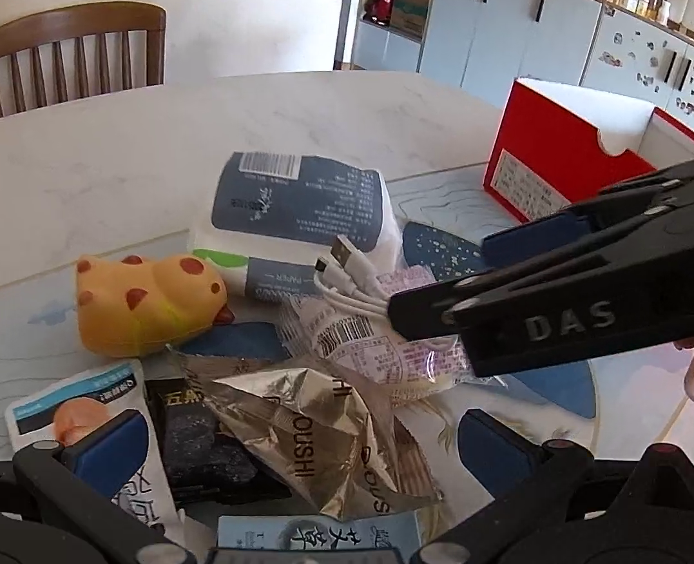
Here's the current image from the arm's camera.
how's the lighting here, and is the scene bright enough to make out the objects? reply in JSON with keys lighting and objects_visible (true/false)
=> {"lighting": "daylight, bright", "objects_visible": true}
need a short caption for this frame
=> Gripper over a cluttered tabletop
Which is at less depth: the open red box at (559, 153) or the white sachet at (96, 403)?
=> white sachet
The gold foil snack bag at (301, 424) is how far from the camera (m)?
=> 0.137
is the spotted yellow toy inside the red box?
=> No, it's on the table
